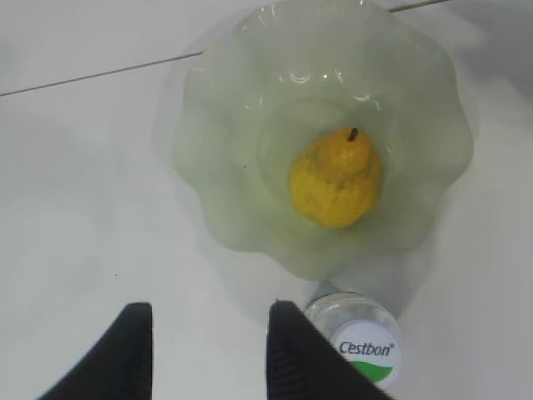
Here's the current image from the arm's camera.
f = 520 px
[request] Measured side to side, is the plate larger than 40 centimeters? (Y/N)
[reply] N
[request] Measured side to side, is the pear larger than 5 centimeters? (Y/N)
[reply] Y
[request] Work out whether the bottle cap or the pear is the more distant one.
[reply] The pear
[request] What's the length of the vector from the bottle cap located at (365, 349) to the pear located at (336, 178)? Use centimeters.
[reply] Around 15.3 centimeters
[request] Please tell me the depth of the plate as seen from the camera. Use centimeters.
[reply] Around 43.4 centimeters
